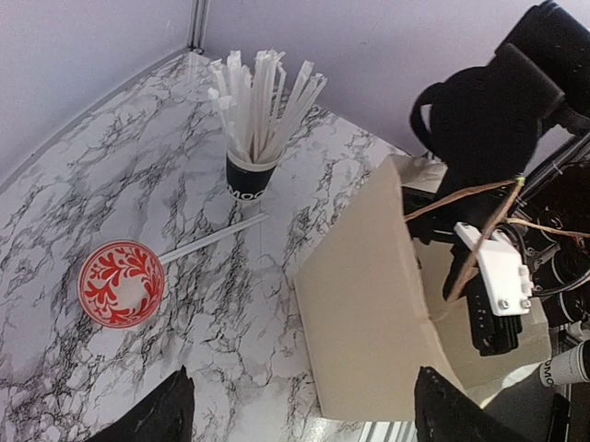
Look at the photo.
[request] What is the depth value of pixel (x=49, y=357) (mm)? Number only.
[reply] 293
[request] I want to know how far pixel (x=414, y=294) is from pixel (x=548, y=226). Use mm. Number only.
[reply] 660
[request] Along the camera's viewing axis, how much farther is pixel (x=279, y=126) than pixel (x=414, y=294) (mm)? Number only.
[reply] 226
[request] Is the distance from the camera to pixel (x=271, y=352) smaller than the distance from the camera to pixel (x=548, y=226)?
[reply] yep
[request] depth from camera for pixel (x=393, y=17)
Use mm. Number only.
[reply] 560
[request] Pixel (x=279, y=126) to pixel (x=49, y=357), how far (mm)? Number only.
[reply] 458
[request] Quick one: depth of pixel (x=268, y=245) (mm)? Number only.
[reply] 482
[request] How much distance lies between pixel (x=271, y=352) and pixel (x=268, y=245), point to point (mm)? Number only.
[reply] 165
